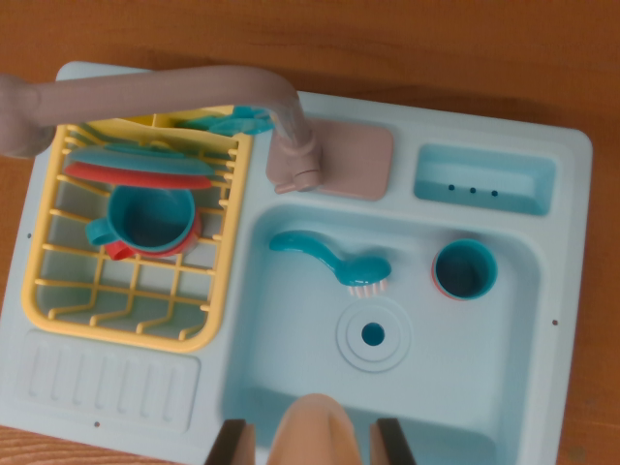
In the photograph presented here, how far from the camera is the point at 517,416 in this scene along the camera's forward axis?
1.324 feet

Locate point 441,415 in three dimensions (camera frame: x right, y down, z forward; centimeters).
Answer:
(9.7, 13.3, 45.1)

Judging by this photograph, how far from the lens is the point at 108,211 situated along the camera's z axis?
1.350 feet

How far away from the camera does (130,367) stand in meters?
0.417

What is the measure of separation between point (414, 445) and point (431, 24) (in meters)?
0.356

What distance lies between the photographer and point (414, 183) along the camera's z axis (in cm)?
41.4

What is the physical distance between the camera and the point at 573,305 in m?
0.394

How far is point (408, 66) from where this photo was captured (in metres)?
0.527

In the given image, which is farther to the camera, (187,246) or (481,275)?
(187,246)

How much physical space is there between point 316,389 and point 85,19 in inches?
15.73

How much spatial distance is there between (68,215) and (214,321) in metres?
0.136

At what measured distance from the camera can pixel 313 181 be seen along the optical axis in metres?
0.369

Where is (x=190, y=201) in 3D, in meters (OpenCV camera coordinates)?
(-0.087, -0.027, 0.418)

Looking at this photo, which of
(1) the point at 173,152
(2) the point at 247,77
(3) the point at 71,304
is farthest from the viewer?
(3) the point at 71,304

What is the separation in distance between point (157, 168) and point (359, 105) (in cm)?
14.9

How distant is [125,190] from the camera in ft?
1.396

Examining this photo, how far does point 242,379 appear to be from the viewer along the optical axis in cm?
45.4

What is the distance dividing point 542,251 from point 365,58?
23.9 centimetres

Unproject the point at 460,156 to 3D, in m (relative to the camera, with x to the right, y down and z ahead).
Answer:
(0.107, -0.060, 0.432)

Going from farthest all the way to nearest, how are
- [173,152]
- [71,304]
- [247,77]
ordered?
1. [71,304]
2. [173,152]
3. [247,77]

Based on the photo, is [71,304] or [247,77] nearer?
[247,77]

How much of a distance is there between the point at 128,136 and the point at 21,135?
0.220 m

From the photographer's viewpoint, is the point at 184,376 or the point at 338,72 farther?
the point at 338,72
